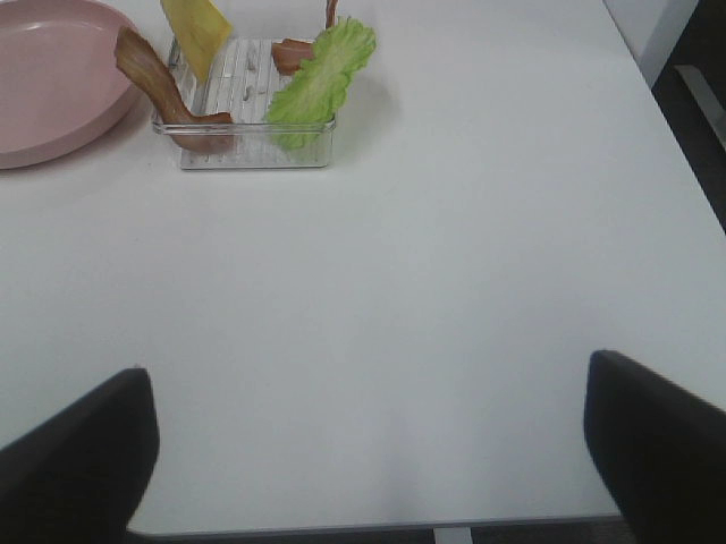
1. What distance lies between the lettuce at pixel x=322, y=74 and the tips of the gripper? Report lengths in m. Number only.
0.361
